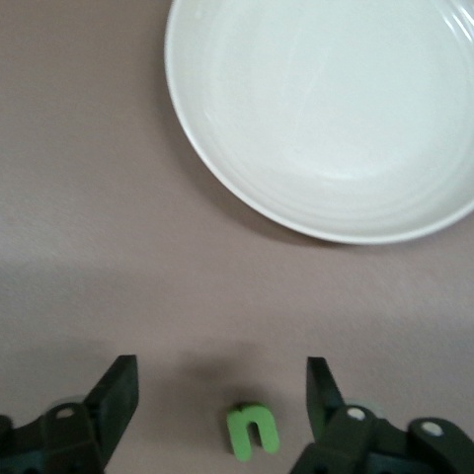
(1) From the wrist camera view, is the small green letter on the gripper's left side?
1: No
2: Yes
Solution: 1: No
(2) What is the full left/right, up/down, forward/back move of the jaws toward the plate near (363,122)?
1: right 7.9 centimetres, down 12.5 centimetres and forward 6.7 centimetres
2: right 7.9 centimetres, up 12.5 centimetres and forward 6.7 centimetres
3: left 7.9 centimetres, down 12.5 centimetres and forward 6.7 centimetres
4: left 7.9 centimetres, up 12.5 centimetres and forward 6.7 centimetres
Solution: 2: right 7.9 centimetres, up 12.5 centimetres and forward 6.7 centimetres
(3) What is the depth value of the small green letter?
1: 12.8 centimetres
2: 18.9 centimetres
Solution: 2: 18.9 centimetres
